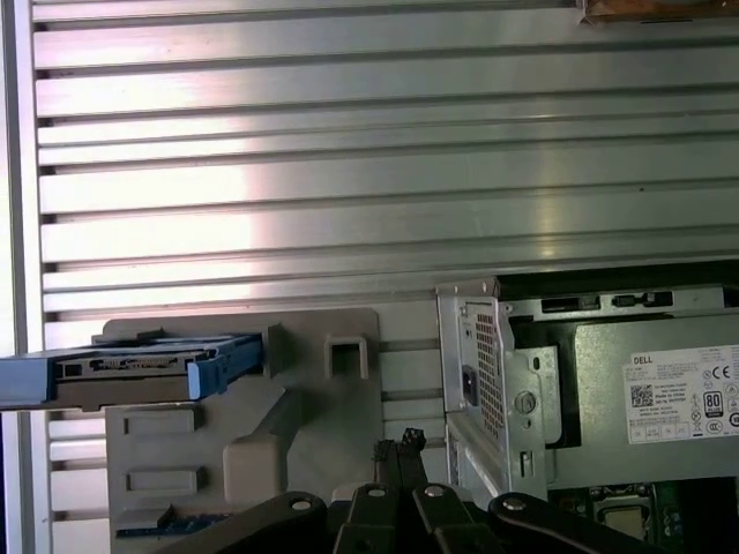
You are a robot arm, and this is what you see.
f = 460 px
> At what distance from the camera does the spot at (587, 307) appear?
Around 20.3 cm
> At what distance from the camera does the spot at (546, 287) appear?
Around 20.1 cm
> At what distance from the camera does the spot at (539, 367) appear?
Around 19.9 cm
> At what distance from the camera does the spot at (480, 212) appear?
Around 37.2 cm
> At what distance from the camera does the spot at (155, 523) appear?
Around 33.0 cm
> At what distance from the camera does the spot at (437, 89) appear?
Around 37.4 cm
